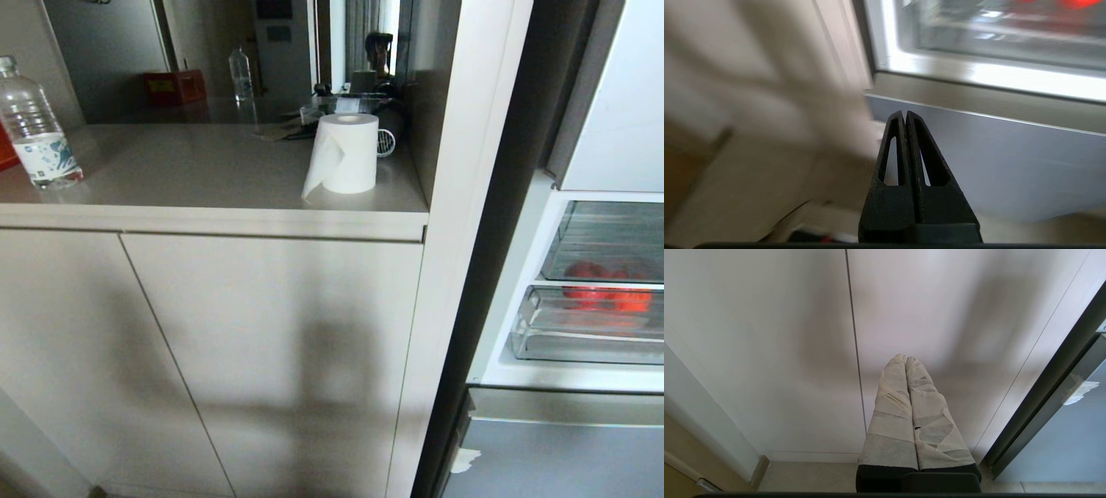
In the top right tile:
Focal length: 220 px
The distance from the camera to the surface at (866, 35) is 41.9cm.
